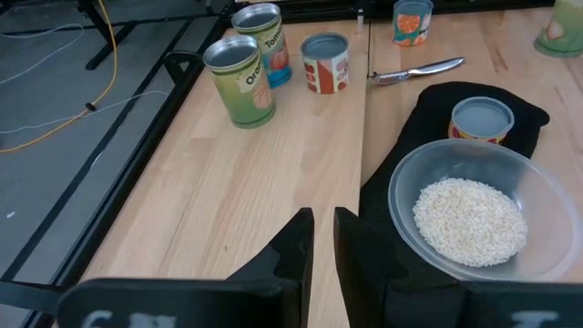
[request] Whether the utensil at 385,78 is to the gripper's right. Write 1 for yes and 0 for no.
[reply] 1
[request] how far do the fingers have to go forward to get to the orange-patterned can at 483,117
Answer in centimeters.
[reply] Approximately 25.2 centimeters.
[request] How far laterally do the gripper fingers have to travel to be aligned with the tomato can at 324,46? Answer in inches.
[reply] Right 1.2 inches.
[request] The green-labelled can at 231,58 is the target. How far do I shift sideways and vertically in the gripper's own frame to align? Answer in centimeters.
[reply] Left 8.8 centimeters and up 5.7 centimeters.
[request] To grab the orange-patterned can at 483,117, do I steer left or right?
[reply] Right.
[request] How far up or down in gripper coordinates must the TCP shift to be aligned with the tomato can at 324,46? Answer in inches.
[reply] Up 2.9 inches.
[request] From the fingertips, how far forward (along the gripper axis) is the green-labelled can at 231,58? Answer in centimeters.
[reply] Approximately 29.2 centimeters.
